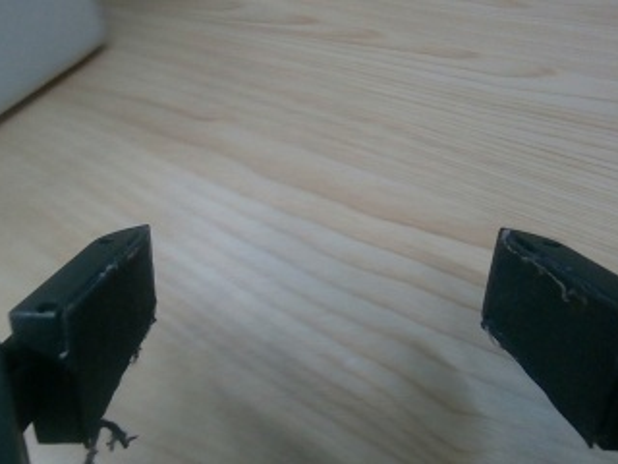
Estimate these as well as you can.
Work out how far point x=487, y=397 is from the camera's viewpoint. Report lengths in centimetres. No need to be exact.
Around 11 centimetres
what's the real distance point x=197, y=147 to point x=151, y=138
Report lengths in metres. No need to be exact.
Around 0.02 metres
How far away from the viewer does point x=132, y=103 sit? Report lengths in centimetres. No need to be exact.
Around 19 centimetres
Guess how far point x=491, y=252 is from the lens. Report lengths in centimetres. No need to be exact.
Around 14 centimetres
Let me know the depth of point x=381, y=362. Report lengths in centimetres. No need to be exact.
Around 11 centimetres
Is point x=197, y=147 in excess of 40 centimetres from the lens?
No
